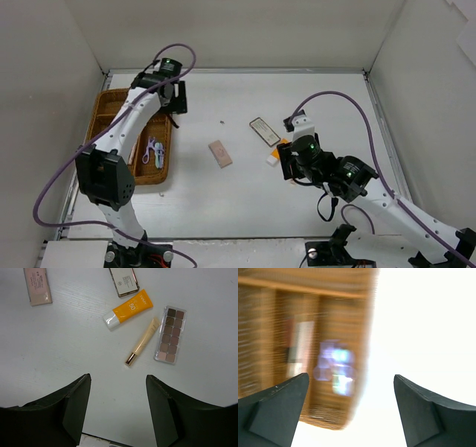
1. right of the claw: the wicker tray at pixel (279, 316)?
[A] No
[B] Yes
[A] No
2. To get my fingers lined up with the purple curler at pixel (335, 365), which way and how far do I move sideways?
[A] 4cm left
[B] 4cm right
[A] 4cm left
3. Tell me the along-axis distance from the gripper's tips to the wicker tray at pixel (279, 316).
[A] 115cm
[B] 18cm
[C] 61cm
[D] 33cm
[B] 18cm
